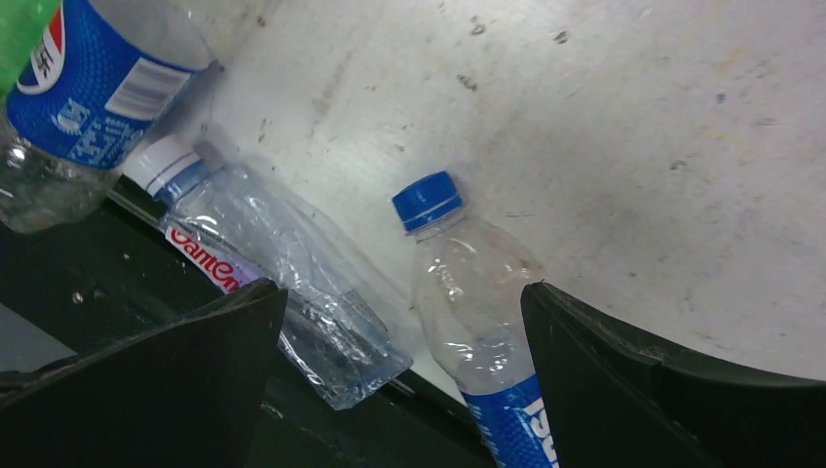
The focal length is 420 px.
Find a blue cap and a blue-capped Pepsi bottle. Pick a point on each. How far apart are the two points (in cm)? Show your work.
Blue cap: pixel (429, 200), depth ≈ 18.9 cm
Blue-capped Pepsi bottle: pixel (122, 53), depth ≈ 17.7 cm
Difference in the image plane ≈ 14.4 cm
Depth difference = 18.9 - 17.7 = 1.2 cm
Distance = √(difference in the image plane² + depth difference²) = √(14.4² + 1.2²) = 14.4 cm
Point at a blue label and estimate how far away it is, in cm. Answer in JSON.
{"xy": [93, 93], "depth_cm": 18.6}
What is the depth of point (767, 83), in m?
0.171
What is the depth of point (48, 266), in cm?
30.2
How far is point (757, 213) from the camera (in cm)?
18.7
